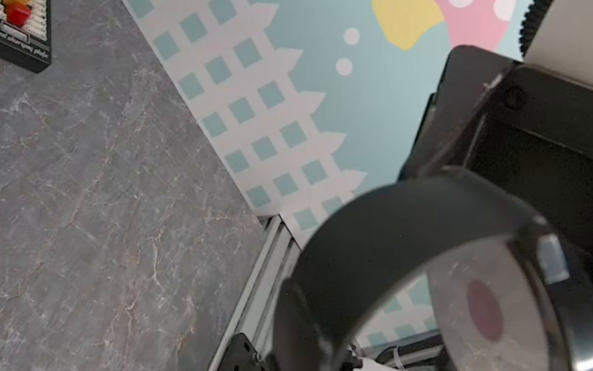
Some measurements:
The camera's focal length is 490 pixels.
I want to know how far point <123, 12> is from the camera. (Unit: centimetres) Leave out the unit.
58.3
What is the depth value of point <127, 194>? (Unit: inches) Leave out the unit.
19.4
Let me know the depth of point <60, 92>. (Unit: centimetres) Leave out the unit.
45.8
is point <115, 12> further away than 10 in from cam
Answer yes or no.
Yes.
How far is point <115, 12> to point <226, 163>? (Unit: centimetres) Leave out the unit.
24.4
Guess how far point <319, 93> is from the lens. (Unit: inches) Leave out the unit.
25.2
